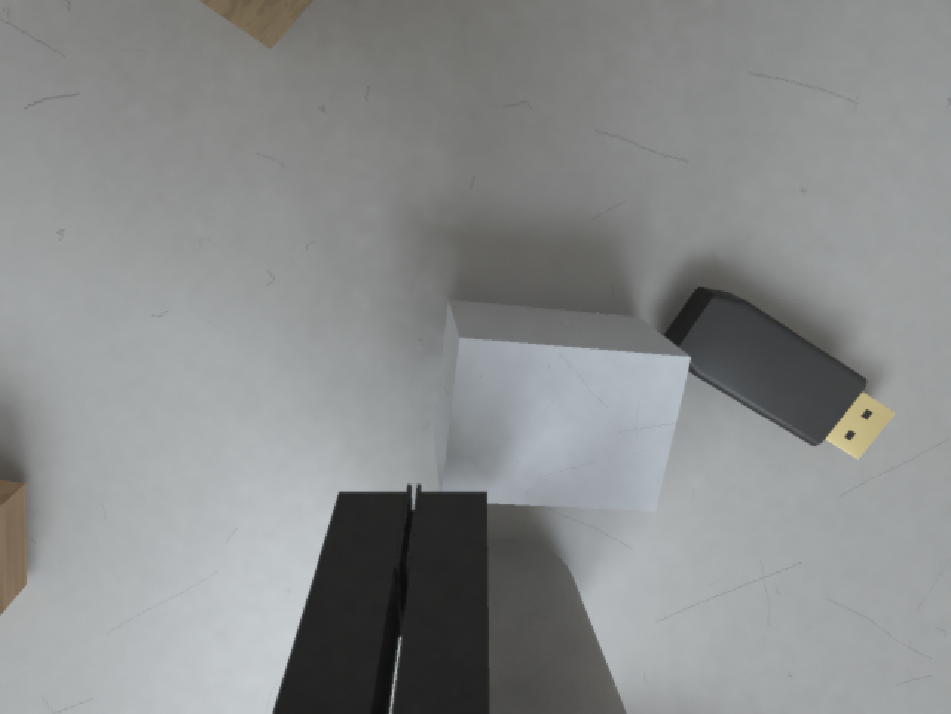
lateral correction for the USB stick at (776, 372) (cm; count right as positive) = 6.6
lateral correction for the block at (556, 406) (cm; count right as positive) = 2.2
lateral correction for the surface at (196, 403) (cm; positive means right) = -4.4
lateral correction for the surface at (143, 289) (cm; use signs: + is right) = -5.0
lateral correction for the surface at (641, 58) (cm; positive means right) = 3.7
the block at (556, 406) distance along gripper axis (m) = 0.012
